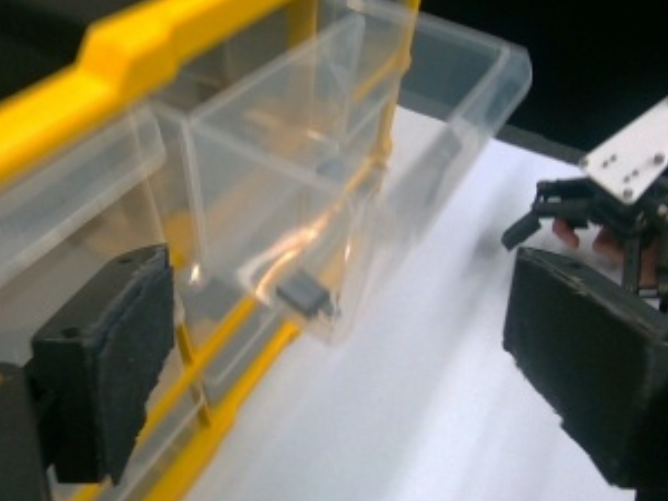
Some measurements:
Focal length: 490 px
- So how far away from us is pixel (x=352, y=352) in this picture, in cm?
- 43.4cm.
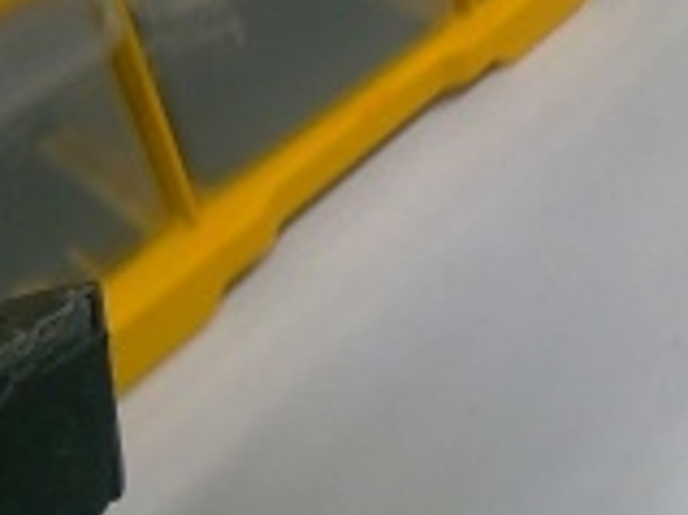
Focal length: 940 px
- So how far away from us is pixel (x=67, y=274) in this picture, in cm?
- 24.7cm.
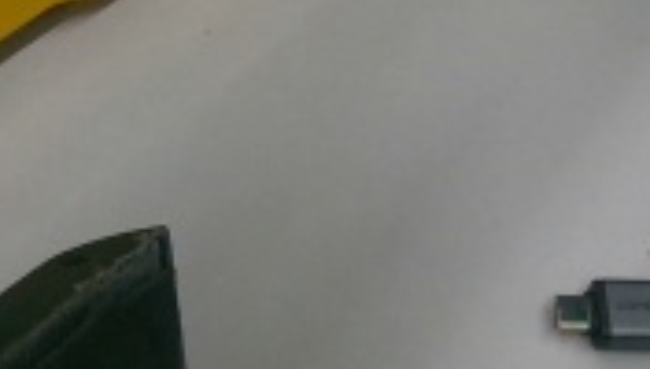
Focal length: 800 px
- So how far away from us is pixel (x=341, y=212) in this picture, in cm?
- 18.7cm.
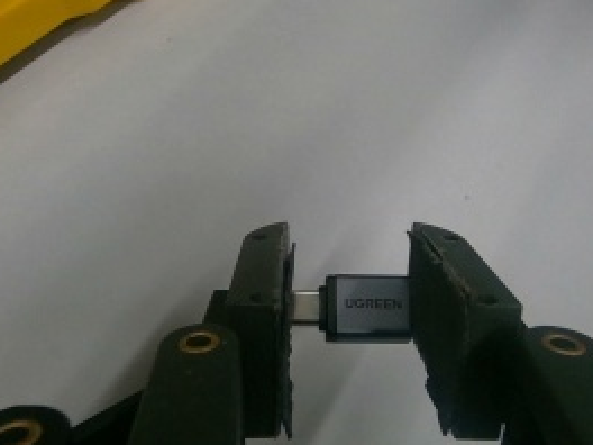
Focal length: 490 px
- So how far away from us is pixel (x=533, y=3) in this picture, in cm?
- 22.4cm.
